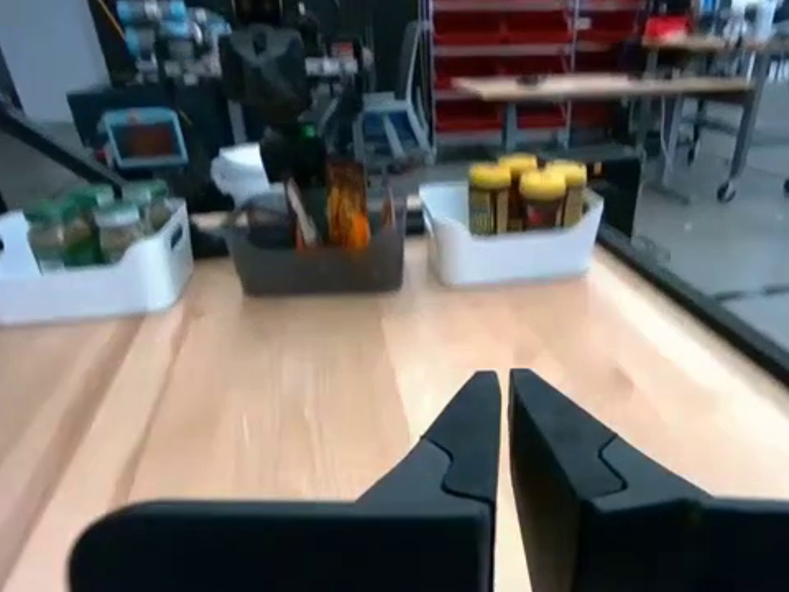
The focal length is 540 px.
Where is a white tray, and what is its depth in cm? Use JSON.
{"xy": [539, 254], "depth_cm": 59.2}
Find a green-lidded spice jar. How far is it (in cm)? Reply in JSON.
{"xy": [120, 222], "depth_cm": 51.9}
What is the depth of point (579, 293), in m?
0.579
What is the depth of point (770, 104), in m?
4.138
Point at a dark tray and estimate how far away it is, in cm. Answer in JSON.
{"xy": [280, 272], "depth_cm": 57.0}
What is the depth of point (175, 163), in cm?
247.5
